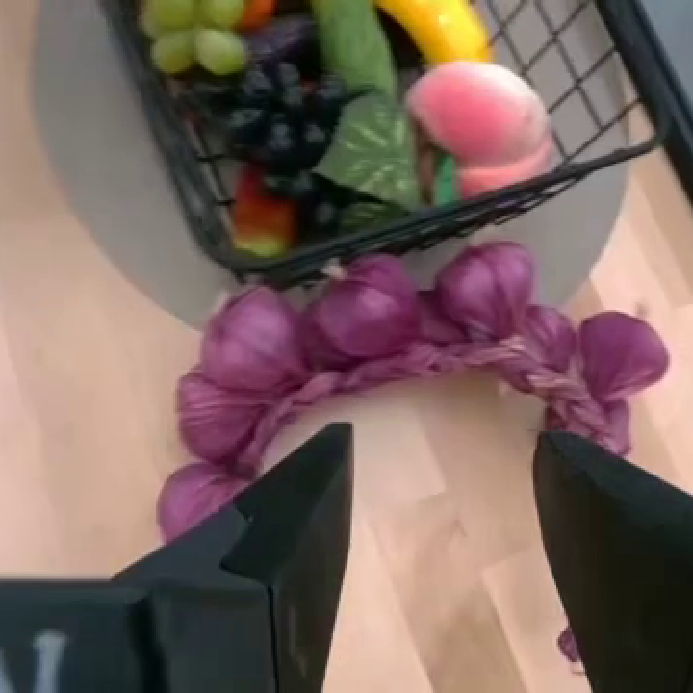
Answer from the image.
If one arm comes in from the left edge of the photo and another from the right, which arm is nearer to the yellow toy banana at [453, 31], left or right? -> right
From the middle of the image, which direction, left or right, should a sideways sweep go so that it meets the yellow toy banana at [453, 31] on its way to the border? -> right
